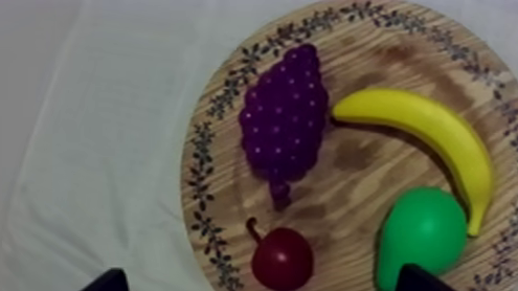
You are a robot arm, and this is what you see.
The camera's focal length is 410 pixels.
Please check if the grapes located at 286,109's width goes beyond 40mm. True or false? True.
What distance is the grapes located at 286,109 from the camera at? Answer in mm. 308mm.
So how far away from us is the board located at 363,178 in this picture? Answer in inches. 13.2in.
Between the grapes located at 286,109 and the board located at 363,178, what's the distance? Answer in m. 0.090m.
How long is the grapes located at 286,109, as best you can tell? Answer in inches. 5.0in.
